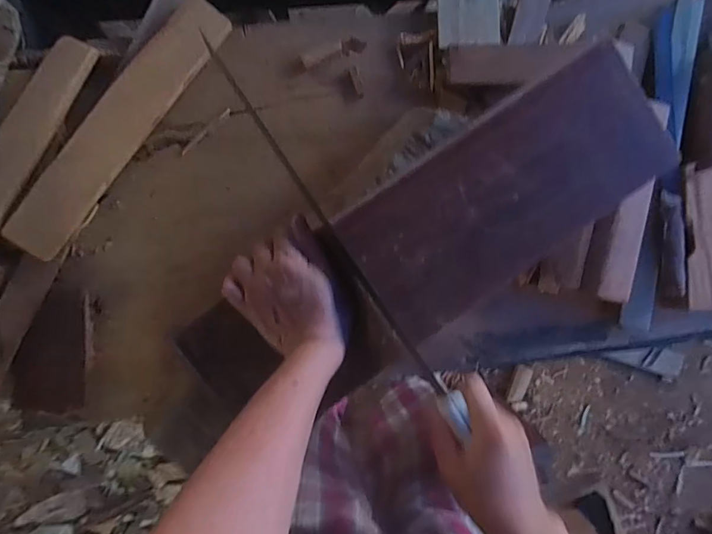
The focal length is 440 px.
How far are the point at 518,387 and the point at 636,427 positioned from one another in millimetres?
368

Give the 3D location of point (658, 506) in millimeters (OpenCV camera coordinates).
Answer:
(849, 670, 1143)

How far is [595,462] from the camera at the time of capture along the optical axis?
3.754 feet

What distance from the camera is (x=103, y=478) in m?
1.23

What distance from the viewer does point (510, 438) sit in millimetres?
329

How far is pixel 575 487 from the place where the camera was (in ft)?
2.33

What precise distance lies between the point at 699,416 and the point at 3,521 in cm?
191.3

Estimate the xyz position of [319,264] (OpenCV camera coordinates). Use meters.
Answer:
(-0.030, -0.002, 0.377)

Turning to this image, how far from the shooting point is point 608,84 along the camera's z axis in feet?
1.29

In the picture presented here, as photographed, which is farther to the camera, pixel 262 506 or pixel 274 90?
pixel 274 90

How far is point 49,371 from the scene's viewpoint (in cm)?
50.9

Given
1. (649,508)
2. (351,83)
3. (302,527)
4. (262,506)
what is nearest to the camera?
(262,506)

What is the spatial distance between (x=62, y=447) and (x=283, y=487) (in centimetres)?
126.9

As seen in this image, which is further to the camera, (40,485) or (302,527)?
(40,485)

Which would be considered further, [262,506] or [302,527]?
[302,527]

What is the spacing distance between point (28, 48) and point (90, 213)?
19.8 cm

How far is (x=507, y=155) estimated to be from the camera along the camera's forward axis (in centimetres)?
39.5

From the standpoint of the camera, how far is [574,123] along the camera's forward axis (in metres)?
0.39

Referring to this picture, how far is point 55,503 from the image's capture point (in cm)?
122.4

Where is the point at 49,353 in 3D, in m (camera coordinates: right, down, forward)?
(-0.327, 0.093, 0.504)

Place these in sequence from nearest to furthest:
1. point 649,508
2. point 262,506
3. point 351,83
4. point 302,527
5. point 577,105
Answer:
point 262,506
point 577,105
point 302,527
point 351,83
point 649,508

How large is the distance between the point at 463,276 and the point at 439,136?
0.14 m

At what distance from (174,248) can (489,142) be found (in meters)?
0.36
